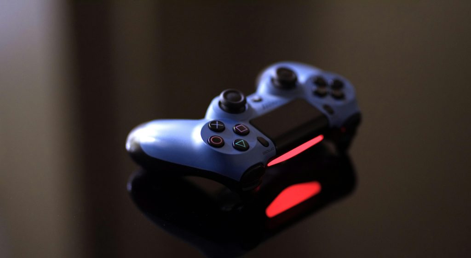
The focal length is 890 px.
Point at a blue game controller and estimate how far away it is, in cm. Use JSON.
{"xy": [252, 127], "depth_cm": 53.2}
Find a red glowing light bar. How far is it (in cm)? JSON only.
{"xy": [296, 150], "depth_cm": 54.7}
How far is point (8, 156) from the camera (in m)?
0.567
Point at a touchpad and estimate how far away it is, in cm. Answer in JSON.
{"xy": [291, 124], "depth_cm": 54.6}
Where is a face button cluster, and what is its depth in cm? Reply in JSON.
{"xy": [237, 131], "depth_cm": 52.3}
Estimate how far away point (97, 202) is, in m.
0.536
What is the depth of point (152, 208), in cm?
53.0
